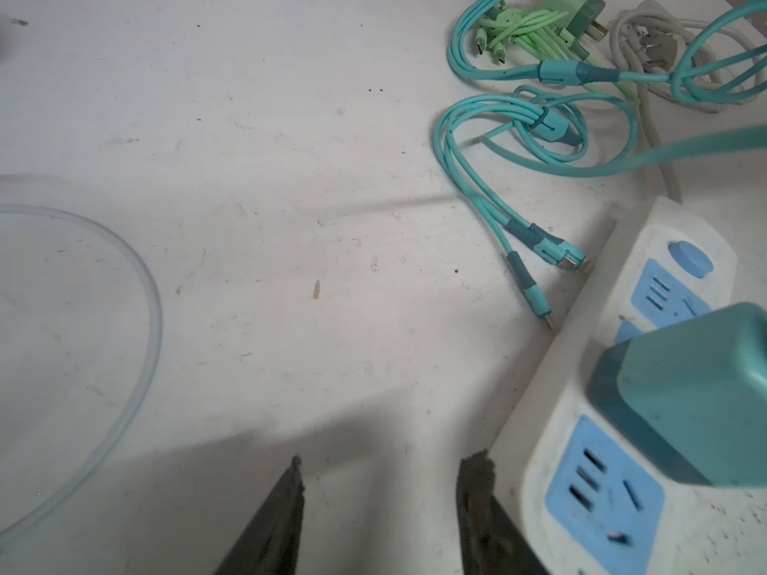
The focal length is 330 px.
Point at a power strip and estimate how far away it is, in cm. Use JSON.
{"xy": [661, 278], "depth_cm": 15.3}
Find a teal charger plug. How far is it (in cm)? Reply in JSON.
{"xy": [727, 391], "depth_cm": 8.1}
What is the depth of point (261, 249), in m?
0.14
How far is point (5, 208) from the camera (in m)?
0.12
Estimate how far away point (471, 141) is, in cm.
20.6
